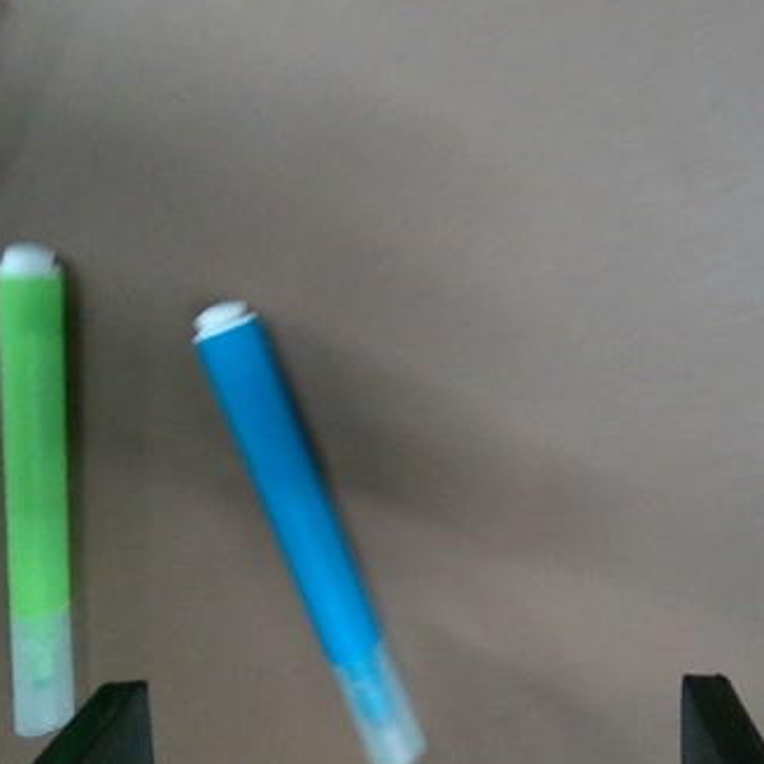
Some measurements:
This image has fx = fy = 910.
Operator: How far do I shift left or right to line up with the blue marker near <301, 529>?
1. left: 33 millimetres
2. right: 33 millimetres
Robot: 1
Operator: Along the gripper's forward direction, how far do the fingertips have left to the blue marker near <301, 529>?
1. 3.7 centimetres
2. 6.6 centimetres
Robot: 2
